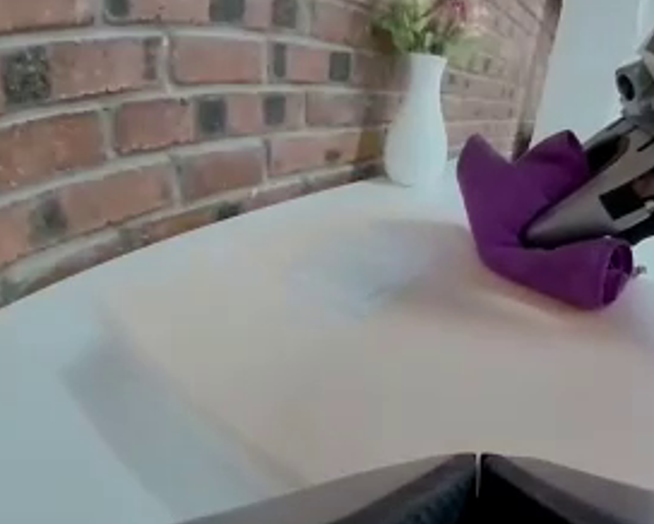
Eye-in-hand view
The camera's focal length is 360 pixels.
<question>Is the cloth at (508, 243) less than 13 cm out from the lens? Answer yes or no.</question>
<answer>no</answer>
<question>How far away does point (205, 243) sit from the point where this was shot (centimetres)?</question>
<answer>~39.9 cm</answer>
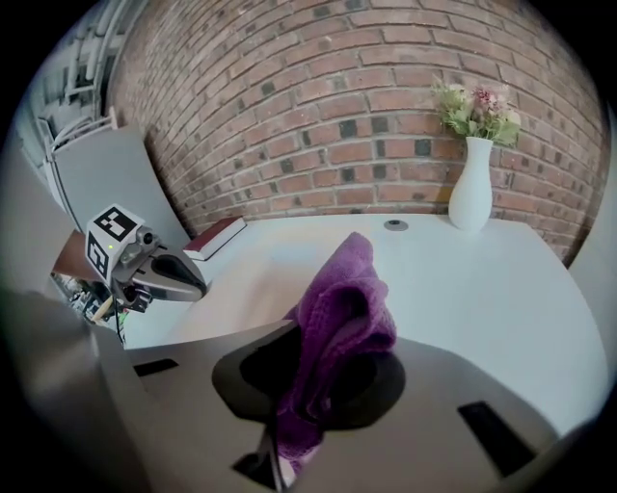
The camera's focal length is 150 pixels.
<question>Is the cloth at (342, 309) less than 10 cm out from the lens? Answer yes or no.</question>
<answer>yes</answer>
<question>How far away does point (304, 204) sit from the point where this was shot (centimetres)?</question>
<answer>~47.9 cm</answer>
